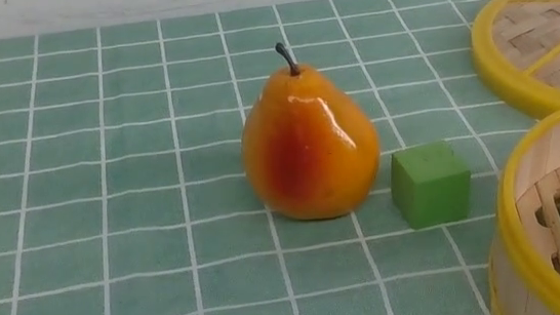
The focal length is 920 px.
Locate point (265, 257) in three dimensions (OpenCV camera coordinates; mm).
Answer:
(-8, 56, 521)

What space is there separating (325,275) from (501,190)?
0.109 meters

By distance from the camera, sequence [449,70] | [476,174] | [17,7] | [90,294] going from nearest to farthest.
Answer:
[90,294] → [476,174] → [449,70] → [17,7]

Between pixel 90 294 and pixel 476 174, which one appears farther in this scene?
pixel 476 174

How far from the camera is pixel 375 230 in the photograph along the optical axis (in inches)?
20.97

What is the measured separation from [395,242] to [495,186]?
0.267 feet

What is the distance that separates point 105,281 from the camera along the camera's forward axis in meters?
0.514

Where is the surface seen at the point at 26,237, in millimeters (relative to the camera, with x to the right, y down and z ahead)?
(-149, 47, 551)

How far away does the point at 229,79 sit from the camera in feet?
2.282

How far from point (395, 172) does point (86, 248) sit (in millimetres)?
184

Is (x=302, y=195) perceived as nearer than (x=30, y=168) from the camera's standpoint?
Yes

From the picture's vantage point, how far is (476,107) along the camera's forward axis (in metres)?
0.639

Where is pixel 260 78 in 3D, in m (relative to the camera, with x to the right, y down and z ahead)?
(-0.015, -0.059, 0.692)

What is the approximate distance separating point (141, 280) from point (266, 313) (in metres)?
0.076

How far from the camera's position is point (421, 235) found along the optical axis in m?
0.526

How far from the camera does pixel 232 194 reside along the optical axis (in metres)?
0.573

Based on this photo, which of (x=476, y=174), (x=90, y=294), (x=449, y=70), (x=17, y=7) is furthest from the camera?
(x=17, y=7)

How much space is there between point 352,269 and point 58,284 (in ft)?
0.531

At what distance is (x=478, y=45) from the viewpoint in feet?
2.221

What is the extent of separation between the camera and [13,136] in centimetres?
64.7

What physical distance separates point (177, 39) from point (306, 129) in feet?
0.943

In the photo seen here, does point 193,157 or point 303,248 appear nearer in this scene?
point 303,248

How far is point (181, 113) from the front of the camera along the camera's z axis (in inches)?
25.89
